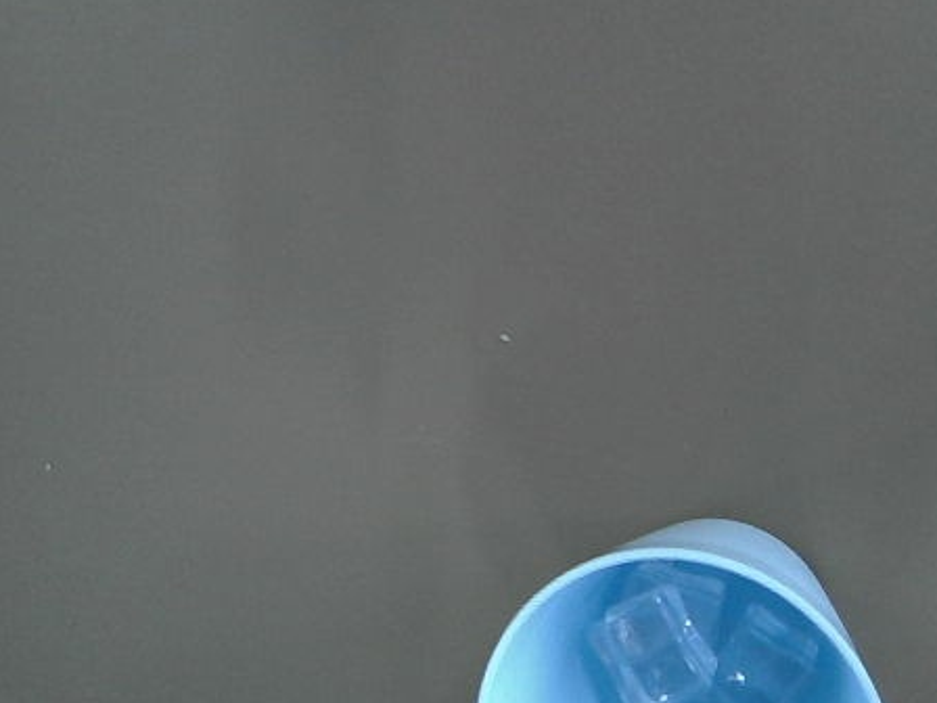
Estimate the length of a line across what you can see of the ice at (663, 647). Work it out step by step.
True span ≈ 2.5 cm
Edge pixels: (609, 675), (696, 631)
Span in pixels = sqrt((696 - 609)^2 + (675 - 631)^2) = 97 px
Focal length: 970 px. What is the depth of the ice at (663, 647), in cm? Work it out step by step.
Distance = focal length * true span / span in pixels = 970 * 2.5 / 97 = 25.0 cm
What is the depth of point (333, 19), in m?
0.288
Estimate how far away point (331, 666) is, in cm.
28.4
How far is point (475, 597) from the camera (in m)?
0.272
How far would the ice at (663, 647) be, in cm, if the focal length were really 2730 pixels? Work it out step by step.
Distance = focal length * true span / span in pixels = 2730 * 2.5 / 97 = 70.4 cm
